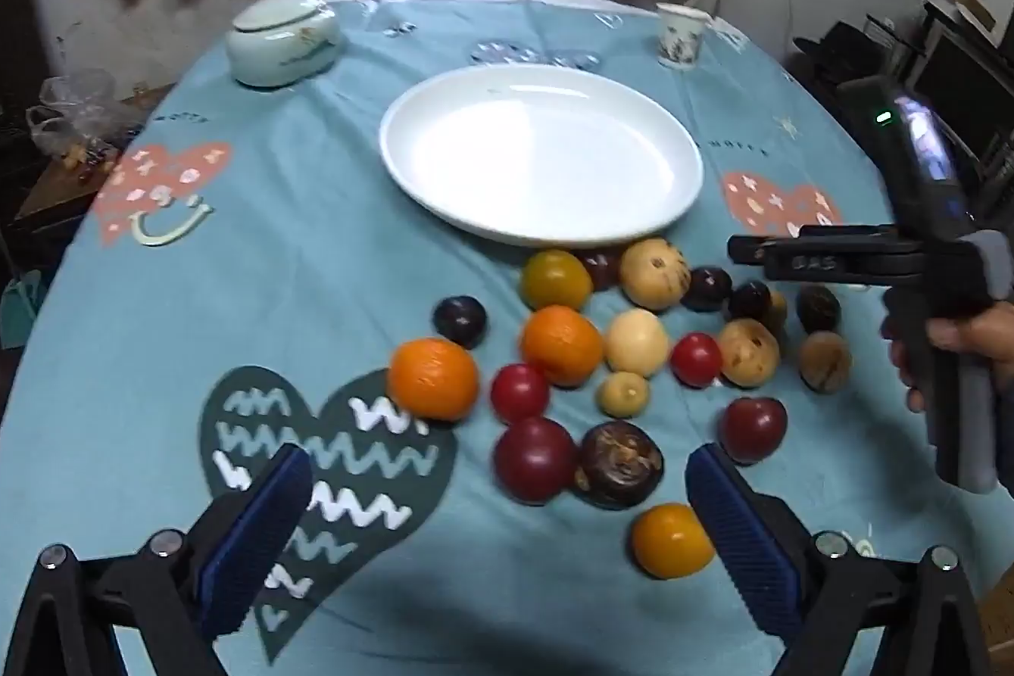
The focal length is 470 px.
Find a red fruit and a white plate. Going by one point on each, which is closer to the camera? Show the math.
Red fruit: at (520, 388), depth ≈ 22.6 cm
White plate: at (516, 153), depth ≈ 36.9 cm
Compare the depths: 22.6 < 36.9
Closer to the camera: red fruit
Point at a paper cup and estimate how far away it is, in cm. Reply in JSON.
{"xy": [680, 26], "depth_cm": 47.8}
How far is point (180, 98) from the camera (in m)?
0.40
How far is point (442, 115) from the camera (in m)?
0.39
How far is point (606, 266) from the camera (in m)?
0.29
